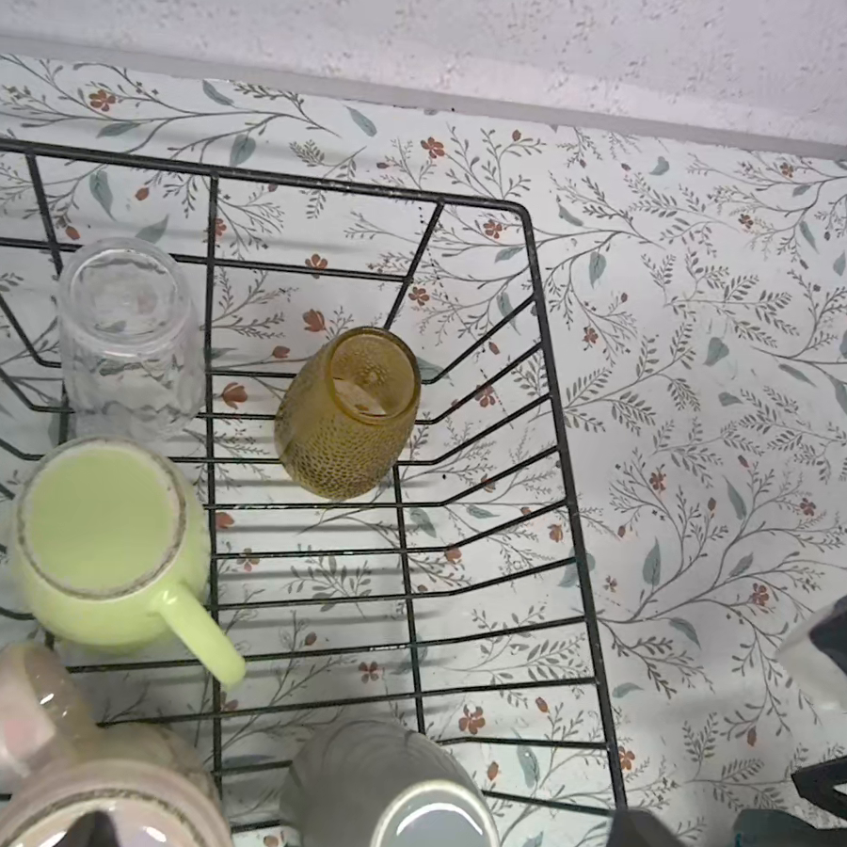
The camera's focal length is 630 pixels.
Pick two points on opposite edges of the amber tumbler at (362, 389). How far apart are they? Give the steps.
True size: about 9.0 cm
Edge pixels: (305, 486), (394, 337)
Size in pixels = sqrt((394 - 305)^2 + (486 - 337)^2) = 174 px
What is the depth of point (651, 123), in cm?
58.3
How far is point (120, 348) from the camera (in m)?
0.276
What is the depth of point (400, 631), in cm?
38.1
